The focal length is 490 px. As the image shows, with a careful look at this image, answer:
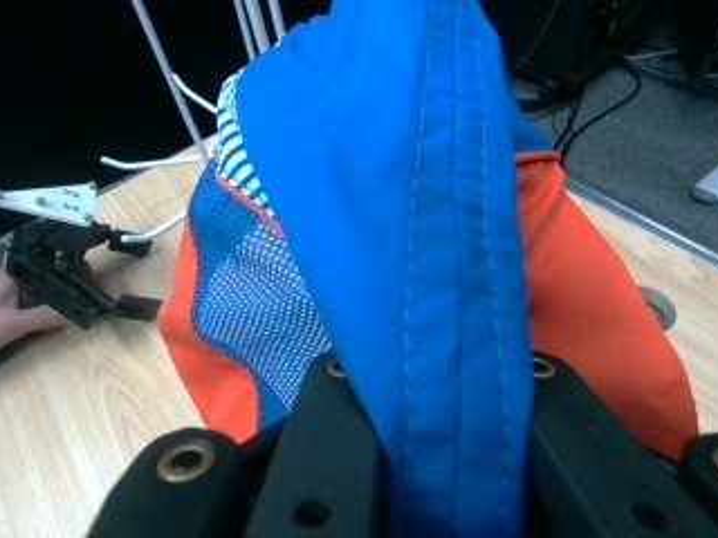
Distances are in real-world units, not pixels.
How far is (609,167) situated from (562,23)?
0.495m

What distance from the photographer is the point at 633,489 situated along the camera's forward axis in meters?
0.053

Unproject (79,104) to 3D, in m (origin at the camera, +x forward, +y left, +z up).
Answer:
(1.313, 0.754, 0.446)

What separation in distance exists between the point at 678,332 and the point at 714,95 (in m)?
1.706

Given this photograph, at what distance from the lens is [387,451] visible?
65 millimetres

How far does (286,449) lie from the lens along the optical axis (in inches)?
2.43

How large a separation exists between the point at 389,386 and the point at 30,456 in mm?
452

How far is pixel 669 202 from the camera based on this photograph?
135.5 cm

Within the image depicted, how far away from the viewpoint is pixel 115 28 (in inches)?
48.69

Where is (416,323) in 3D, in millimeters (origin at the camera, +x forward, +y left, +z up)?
(70, -8, -8)

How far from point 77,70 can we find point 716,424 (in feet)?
4.859

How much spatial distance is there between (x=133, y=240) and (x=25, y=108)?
1.029 m

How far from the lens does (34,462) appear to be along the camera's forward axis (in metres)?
0.395

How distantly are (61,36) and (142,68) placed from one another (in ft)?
0.651

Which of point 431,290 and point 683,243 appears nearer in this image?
point 431,290

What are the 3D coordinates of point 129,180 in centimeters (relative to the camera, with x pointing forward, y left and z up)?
(64.1, 30.2, 11.7)

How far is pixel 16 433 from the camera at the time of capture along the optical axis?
1.365 ft

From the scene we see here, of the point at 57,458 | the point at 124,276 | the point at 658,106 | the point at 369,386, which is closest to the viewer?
the point at 369,386

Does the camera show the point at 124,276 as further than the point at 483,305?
Yes

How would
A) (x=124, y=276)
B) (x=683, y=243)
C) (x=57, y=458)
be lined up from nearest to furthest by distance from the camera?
(x=57, y=458) → (x=124, y=276) → (x=683, y=243)

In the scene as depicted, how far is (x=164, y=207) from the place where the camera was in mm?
592

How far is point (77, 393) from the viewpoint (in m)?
0.434

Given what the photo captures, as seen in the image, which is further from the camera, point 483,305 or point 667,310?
point 667,310
